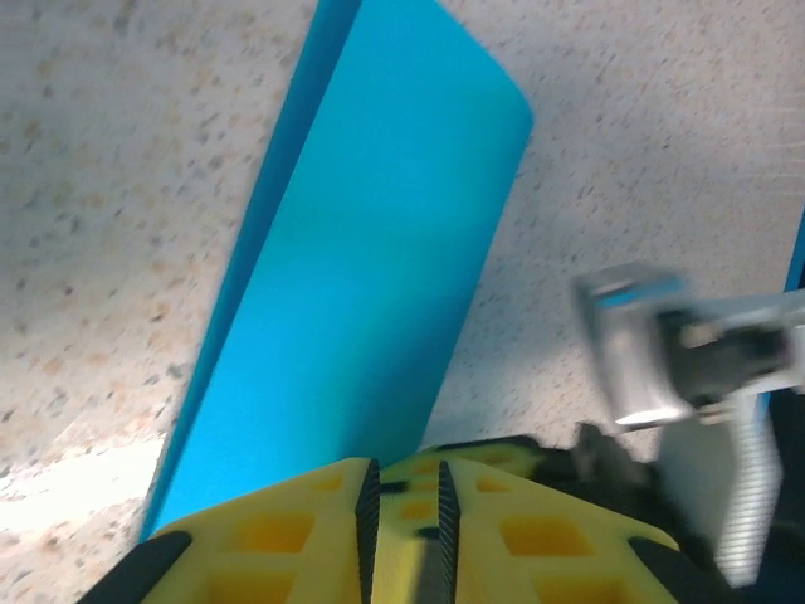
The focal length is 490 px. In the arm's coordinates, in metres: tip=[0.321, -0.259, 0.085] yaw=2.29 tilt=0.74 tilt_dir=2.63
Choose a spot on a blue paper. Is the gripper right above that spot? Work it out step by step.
Blue paper: pixel (336, 351)
Spot straight below the gripper: (254, 370)
Gap right in the image ≈ 0.028 m
Gap up in the image ≈ -0.001 m
Image right, in the arm's axes = (cos(yaw), sin(yaw)) = (cos(2.29), sin(2.29)) = (-0.659, 0.752)
Image up, in the arm's axes = (-sin(yaw), cos(yaw)) = (-0.752, -0.659)
Move = gap right × image right + gap up × image up = 0.028 × (-0.659, 0.752) + (-0.001) × (-0.752, -0.659) = (-0.018, 0.022) m
Target = tip + move = (0.321, -0.259) + (-0.018, 0.022) = (0.303, -0.237) m
Length of the move = √((-0.018)² + 0.022²) = 0.028 m
Lined up (within 0.02 m)? 0.028 ≥ 0.02, so no
